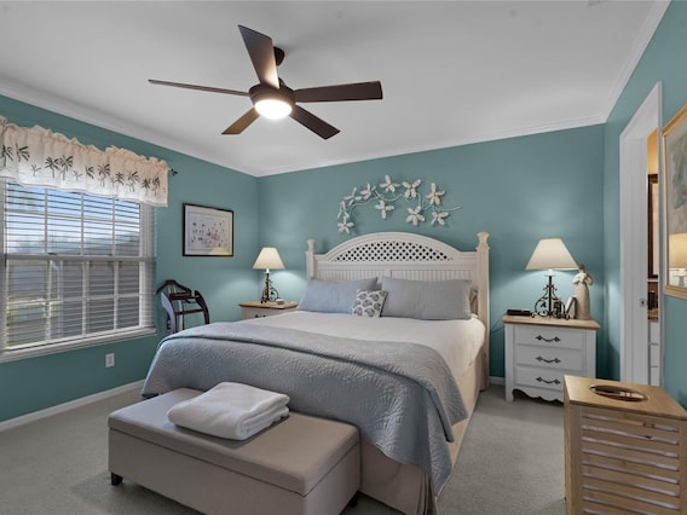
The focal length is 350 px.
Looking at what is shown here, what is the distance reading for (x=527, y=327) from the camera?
3.03 meters

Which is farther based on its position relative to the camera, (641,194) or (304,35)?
(641,194)

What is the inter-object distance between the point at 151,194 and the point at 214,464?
2.90m

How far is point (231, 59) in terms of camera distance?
234 centimetres

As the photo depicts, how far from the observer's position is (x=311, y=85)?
2669mm

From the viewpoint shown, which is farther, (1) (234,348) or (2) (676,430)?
(1) (234,348)

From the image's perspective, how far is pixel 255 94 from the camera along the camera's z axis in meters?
2.09

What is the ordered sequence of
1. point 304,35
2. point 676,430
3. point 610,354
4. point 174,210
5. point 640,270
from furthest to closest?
point 174,210 → point 610,354 → point 640,270 → point 304,35 → point 676,430

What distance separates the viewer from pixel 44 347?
114 inches

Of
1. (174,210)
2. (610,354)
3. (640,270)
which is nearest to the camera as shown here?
(640,270)

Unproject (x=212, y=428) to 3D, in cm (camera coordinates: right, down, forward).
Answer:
(-61, 80, 166)

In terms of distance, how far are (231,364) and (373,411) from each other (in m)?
0.95

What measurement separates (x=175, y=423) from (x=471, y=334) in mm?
2185

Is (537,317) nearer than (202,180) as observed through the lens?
Yes

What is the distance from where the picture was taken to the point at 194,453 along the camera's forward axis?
168 centimetres

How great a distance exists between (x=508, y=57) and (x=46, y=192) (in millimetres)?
3646

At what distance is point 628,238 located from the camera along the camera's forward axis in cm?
251

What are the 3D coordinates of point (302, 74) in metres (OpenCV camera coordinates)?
(-0.29, -1.30, 2.52)

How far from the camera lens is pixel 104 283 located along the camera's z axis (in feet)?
11.0

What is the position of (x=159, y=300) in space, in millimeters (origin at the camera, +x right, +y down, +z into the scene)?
(-1948, 454, 3766)

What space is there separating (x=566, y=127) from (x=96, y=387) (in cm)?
497

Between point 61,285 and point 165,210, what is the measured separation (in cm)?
121

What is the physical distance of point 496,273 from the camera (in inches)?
142
